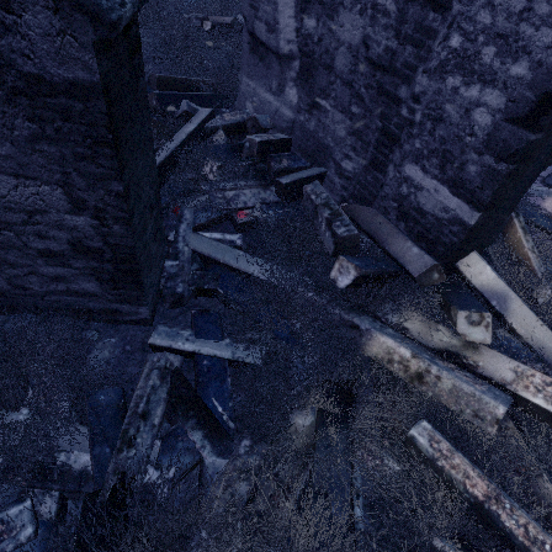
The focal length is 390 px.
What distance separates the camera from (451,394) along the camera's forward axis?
2535mm

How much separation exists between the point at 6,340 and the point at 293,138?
3.21 metres

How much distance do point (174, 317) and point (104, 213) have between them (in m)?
1.19

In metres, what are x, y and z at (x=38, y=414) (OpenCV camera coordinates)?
(-1.41, 0.81, 2.39)

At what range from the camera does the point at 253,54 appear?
4.32m

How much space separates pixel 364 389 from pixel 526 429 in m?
1.01

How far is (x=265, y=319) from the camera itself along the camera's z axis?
299 cm

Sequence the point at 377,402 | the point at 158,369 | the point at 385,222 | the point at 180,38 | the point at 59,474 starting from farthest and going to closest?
the point at 180,38 > the point at 385,222 > the point at 377,402 > the point at 158,369 > the point at 59,474

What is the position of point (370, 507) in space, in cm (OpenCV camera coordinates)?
(54, 131, 239)

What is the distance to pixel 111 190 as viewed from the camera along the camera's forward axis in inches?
80.2

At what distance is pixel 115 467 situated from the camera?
225 centimetres

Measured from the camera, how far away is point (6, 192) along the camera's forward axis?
2.04 metres

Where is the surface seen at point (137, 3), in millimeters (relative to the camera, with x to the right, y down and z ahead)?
(-610, -1202, 1624)

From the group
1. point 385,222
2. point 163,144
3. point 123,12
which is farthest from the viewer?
point 163,144

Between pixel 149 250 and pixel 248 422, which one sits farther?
pixel 149 250

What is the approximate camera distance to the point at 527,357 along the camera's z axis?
116 inches

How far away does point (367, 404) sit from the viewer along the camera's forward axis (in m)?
2.85

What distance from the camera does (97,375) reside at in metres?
2.65

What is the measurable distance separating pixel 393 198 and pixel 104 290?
2.45 meters

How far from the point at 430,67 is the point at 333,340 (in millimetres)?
2050

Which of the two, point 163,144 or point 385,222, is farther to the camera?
point 163,144

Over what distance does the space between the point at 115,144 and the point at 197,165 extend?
2370 millimetres

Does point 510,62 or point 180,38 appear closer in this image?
point 510,62
